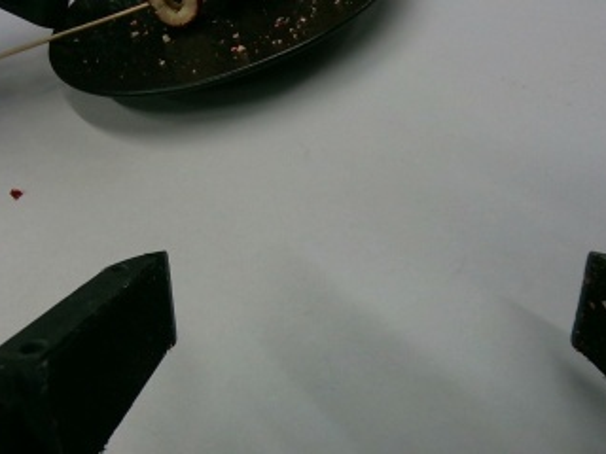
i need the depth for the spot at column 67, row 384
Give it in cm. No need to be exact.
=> Its depth is about 6 cm.
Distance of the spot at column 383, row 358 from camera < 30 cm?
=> yes
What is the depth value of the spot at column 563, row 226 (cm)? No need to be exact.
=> That's 12 cm.
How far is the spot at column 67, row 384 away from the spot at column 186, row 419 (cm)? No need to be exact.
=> approx 7 cm
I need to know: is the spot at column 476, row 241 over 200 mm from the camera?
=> no
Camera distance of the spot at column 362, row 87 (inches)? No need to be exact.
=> Around 7 in.
